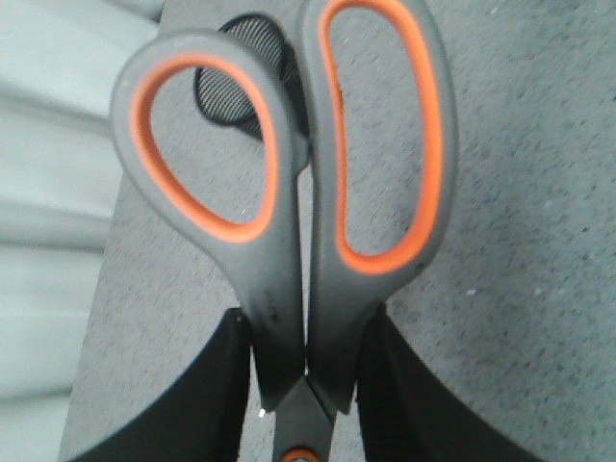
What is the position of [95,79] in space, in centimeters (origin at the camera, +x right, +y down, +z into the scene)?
(-23.2, -14.5, 52.2)

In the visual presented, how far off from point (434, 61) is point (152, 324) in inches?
17.77

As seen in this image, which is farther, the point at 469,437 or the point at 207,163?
the point at 207,163

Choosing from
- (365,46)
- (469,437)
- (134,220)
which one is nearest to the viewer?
(469,437)

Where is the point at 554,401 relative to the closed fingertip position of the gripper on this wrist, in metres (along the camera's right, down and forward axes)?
(0.151, 0.083, 0.176)

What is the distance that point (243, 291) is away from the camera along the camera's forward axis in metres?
0.098

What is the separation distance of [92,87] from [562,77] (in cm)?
45.5

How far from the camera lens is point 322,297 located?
0.326ft

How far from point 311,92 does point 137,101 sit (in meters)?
0.034

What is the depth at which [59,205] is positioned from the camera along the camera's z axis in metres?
0.494

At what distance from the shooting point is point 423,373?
0.086m

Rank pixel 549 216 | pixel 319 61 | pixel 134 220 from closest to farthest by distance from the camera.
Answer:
pixel 319 61, pixel 549 216, pixel 134 220

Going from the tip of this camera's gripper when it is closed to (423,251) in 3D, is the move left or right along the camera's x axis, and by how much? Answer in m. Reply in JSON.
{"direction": "right", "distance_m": 0.024}

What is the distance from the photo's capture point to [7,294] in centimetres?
45.0

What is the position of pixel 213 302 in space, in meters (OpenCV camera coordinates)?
(-0.090, 0.086, 0.449)

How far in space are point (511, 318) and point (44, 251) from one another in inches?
17.63

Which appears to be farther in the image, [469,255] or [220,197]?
[220,197]

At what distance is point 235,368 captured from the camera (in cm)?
8.5

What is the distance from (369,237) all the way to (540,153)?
0.136m

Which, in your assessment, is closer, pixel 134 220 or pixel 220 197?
pixel 220 197

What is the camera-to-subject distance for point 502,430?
30.4 centimetres

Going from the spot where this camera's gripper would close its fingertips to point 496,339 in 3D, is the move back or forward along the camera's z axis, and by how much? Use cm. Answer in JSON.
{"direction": "forward", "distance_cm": 20.0}

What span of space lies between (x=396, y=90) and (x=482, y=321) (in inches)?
7.66

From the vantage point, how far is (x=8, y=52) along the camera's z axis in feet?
1.469

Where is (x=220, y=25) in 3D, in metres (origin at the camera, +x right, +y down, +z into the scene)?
(-0.097, -0.206, 0.526)

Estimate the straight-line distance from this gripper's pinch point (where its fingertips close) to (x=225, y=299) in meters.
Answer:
0.339

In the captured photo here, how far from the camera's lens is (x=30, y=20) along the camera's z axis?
453mm
